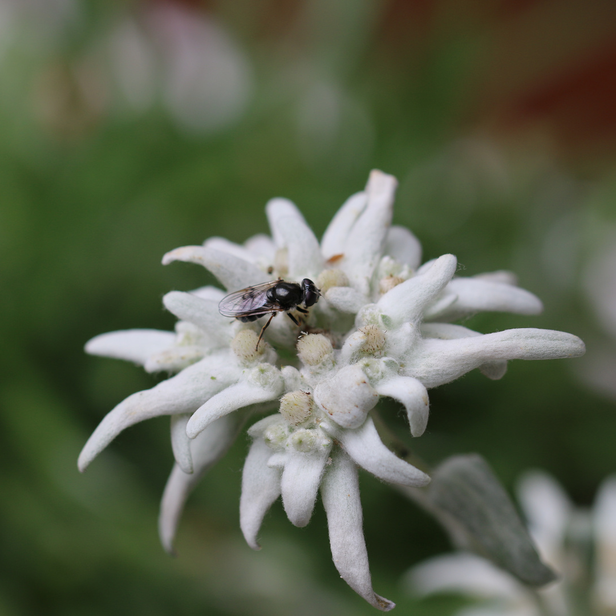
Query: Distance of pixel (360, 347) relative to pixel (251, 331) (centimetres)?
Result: 1.0 cm
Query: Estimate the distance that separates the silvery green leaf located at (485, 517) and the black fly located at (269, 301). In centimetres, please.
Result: 2.8 cm
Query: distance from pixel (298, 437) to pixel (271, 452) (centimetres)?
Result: 0.4 cm
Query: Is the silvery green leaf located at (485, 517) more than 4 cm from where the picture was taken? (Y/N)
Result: Y
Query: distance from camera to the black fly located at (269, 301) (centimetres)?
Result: 9.5 cm
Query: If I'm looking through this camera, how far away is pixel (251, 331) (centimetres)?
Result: 9.5 cm
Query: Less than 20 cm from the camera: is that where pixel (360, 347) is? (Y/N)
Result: Y
